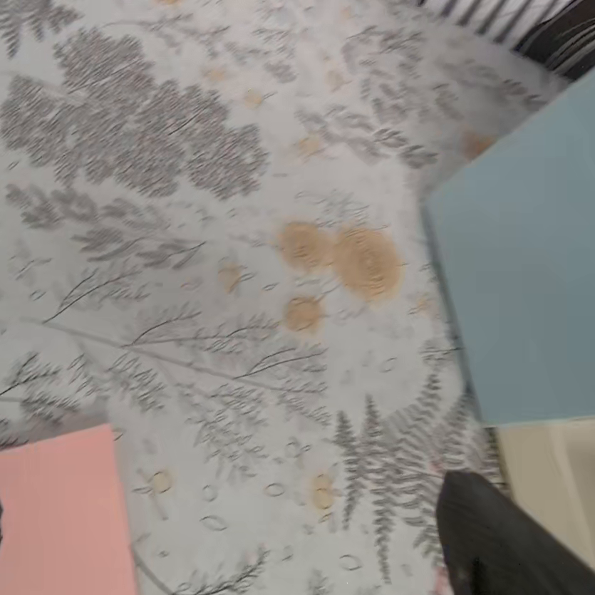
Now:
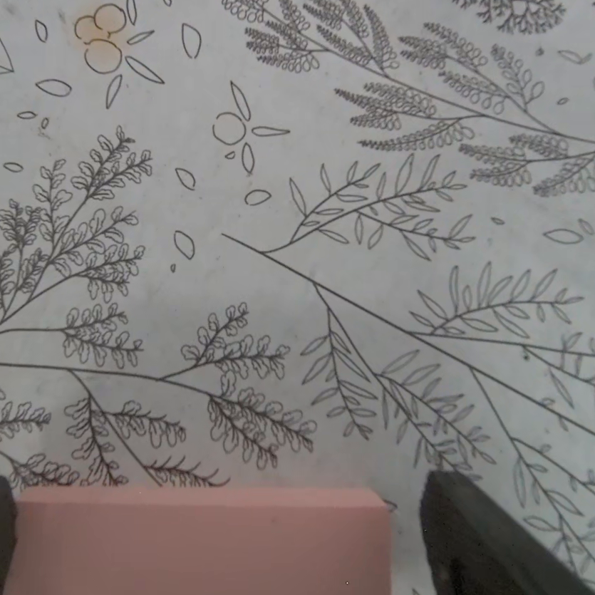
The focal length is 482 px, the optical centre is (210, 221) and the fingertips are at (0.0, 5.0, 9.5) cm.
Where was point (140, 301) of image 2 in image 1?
out of view
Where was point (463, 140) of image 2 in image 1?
[137, 250]
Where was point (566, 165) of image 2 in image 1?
[186, 254]
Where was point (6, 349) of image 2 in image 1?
out of view
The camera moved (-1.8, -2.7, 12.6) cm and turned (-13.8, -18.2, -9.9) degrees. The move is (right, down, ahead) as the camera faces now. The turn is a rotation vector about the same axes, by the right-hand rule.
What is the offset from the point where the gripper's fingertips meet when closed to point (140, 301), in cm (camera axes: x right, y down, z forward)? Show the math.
In image 1: out of view, so can't triangulate
Depth ≈ 11.3 cm
Right of the camera ≈ -1.6 cm
Down from the camera ≈ 1.7 cm
Offset = (right, down, depth) - fingertips = (-1.6, 1.7, 11.3) - (0.0, 5.0, 9.5) = (-1.6, -3.3, 1.8) cm
Between the fingers? no
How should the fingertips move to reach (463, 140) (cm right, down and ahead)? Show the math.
In image 1: (137, 250)
Lens distortion: small
With the camera's turn undone = (137, 250) rotated by (13.8, 18.2, 9.9) degrees = (298, 133)
Disparity in x = 298 - 463 = -165 px
Pixels from centre = 298 - 210 = 88 px
Depth = (focal length · move right - pixels from centre · move ahead) / disparity = (482 · (-1.8) - 88 · 12.6) / (-165) = (-867.6 - 1108.8) / (-165) = -1976.4 / (-165) = 12.0 cm
Right of the camera = (x - centre x) · depth / focal length = (463 - 210) · 12.0 / 482 = 6.3 cm
Down from the camera = (y - centre y) · depth / focal length = (140 - 221) · 12.0 / 482 = -2.0 cm
Offset = (right, down, depth) - fingertips = (6.3, -2.0, 12.0) - (0.0, 5.0, 9.5) = (6.3, -7.0, 2.5) cm
Between the fingers? no
